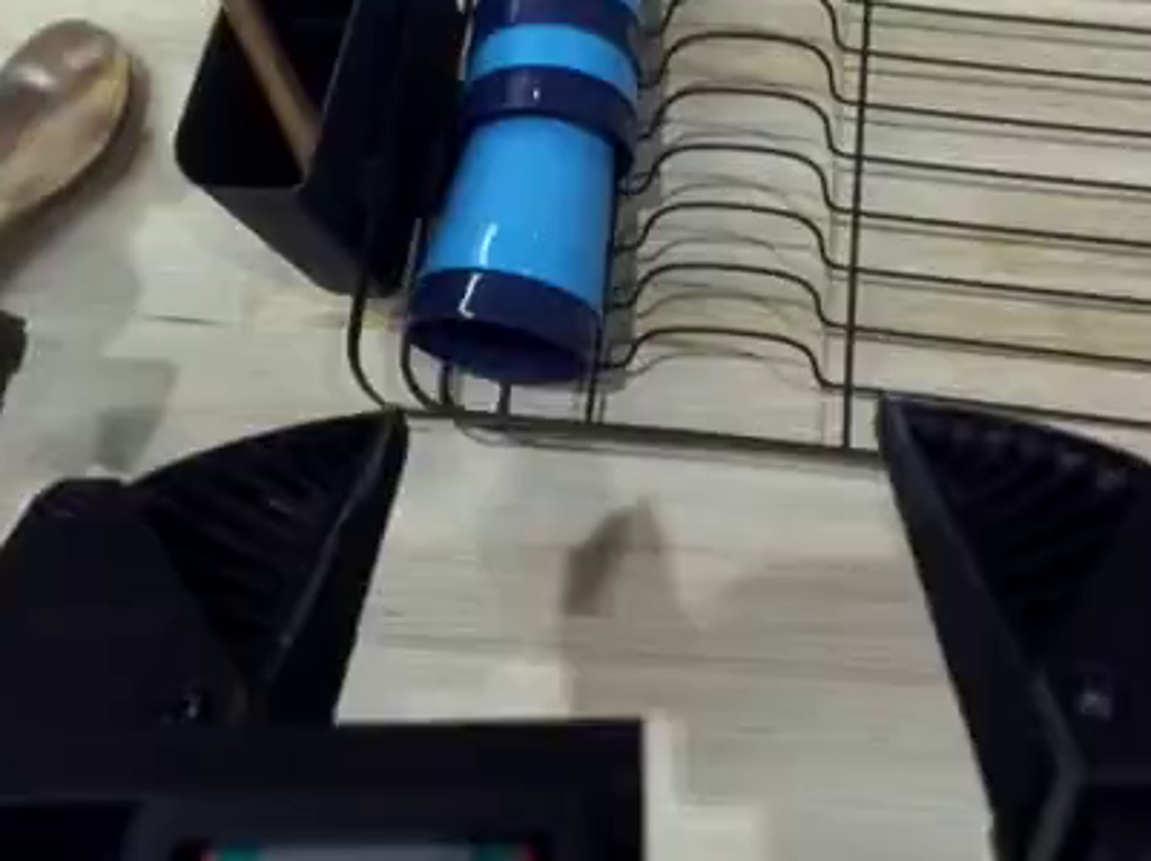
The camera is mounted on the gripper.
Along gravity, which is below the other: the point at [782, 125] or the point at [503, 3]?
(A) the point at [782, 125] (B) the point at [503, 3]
(A) the point at [782, 125]
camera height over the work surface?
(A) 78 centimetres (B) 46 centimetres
(B) 46 centimetres
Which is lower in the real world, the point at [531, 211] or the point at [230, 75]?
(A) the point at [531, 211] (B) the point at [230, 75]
(A) the point at [531, 211]
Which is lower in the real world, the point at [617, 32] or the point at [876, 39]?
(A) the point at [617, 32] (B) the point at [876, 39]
(B) the point at [876, 39]
